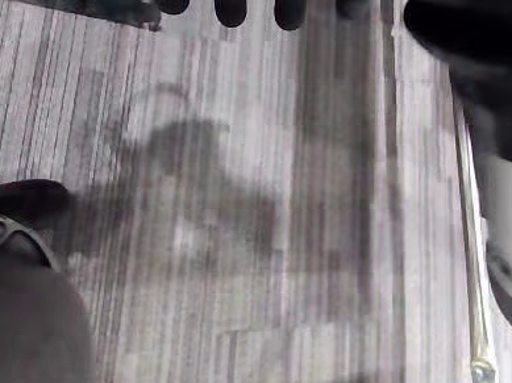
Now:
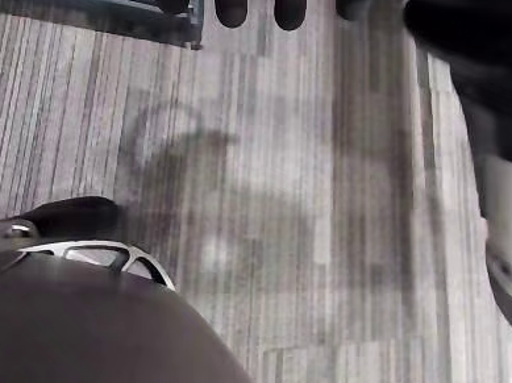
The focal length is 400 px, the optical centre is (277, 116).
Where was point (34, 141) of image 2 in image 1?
out of view
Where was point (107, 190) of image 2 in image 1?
[56, 173]
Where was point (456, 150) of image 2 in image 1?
[418, 138]
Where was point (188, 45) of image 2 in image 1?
[146, 26]
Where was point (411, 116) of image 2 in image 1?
[375, 104]
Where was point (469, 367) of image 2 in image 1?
[422, 349]
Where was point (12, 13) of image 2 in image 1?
out of view
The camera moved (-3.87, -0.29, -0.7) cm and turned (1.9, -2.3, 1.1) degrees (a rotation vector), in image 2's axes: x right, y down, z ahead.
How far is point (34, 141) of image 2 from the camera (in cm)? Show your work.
In image 1: out of view, so can't triangulate
Depth ≈ 54.6 cm
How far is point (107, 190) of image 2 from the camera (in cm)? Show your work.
In image 1: (56, 173)
Lens distortion: small
Without the rotation = (56, 173) rotated by (-1.9, 2.3, -1.1) degrees = (77, 189)
Shift in x = 77 - 107 = -30 px
Pixels from centre = 77 - 277 = -200 px
Depth = (focal length * move right - pixels from centre * move ahead) / shift = (400 * (-3.87) - (-200) * (-0.7)) / (-30) = (-1548 - 140) / (-30) = -1688 / (-30) = 56.3 cm
